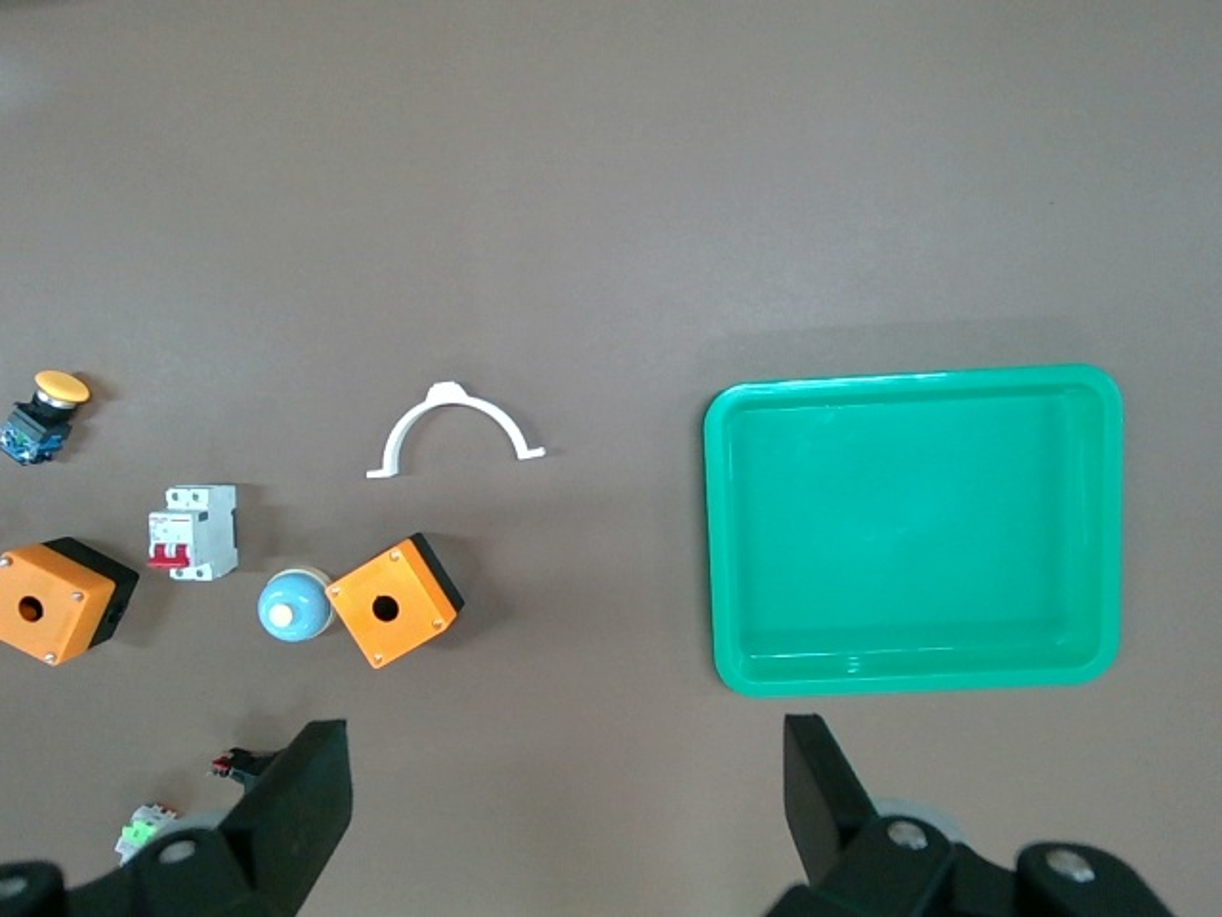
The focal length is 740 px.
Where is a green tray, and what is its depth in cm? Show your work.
Position in the image: (913, 530)
Endpoints: (709, 540), (1119, 522)
Span in the image = √((1119 - 709)² + (540 - 522)²) = 410 px
Physical span ≈ 33.1 cm
Depth = focal length · physical span / span in the image = 740 · 33.1 / 410 = 59.7 cm
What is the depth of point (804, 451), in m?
0.624
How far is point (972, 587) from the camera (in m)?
0.630
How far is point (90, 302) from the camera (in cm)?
63.6
